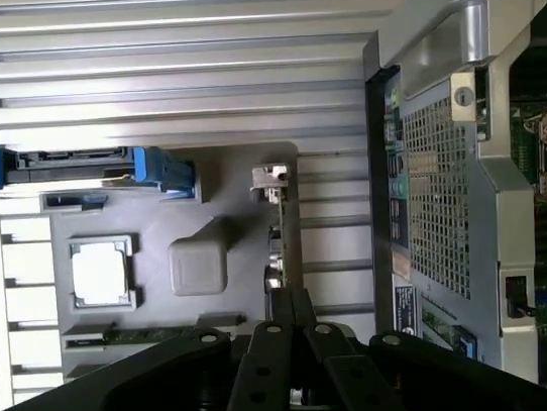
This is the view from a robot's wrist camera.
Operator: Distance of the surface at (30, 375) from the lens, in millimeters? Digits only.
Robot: 351
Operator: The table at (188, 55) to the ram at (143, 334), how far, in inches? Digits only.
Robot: 9.7
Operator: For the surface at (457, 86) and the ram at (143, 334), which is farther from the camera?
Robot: ram at (143, 334)
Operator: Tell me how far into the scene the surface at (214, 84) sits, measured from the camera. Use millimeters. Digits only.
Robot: 345
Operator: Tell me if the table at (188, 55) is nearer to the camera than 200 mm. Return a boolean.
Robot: False
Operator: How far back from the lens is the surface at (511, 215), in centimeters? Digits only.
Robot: 18.5
